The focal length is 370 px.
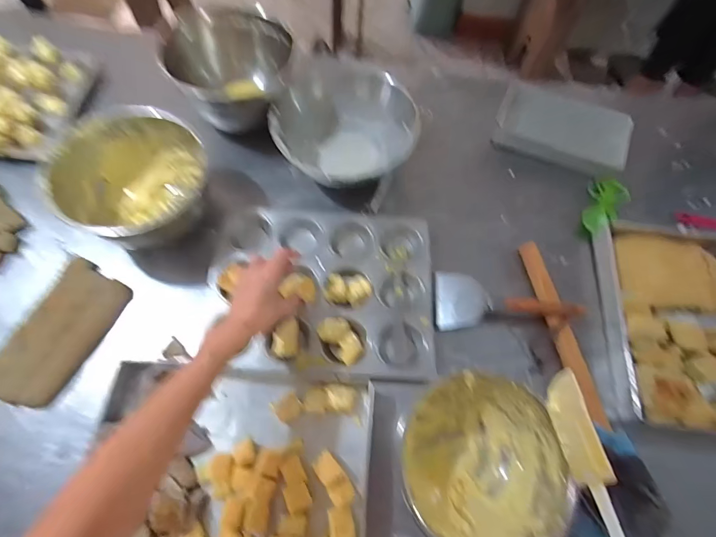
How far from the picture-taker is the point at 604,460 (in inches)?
11.40

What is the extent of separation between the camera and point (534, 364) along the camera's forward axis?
1.818 ft

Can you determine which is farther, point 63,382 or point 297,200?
point 297,200

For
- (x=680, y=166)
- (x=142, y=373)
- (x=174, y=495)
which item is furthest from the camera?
(x=680, y=166)

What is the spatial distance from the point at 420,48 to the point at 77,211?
2066mm

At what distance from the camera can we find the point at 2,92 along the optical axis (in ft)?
2.145

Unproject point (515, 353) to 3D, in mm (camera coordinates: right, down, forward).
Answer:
(238, 128, 553)

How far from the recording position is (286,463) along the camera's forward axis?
468 mm

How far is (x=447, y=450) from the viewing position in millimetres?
481

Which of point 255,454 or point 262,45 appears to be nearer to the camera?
point 255,454

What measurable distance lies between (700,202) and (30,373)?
112.9 centimetres

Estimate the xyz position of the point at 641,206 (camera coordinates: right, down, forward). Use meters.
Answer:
(0.577, -0.127, 0.743)

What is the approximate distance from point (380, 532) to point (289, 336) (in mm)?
281

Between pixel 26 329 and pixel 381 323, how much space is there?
0.489 metres

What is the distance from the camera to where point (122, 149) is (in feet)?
1.902

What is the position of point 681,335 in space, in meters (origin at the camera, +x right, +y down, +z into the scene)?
(0.508, 0.106, 0.573)

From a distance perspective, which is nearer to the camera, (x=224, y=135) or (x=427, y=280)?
(x=427, y=280)

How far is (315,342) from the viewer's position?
0.523 meters

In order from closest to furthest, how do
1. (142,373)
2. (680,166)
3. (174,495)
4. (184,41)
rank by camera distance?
(174,495) → (142,373) → (184,41) → (680,166)

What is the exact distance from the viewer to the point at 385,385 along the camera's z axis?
0.515 m

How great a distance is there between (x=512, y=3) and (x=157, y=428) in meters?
2.214

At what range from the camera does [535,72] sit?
1.671 meters

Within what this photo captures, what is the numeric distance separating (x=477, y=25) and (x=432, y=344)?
6.549 feet
